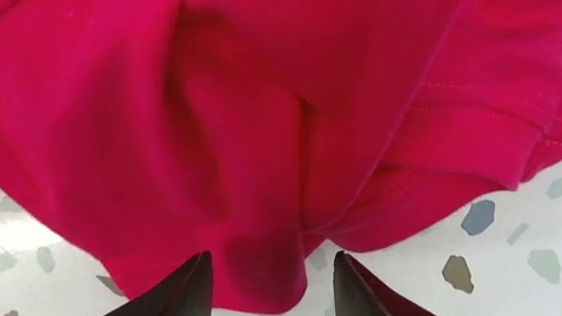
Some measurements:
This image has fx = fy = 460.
The remaining forward travel before the fingers are even with the red cloth at pixel (249,92) is 0.024 m.
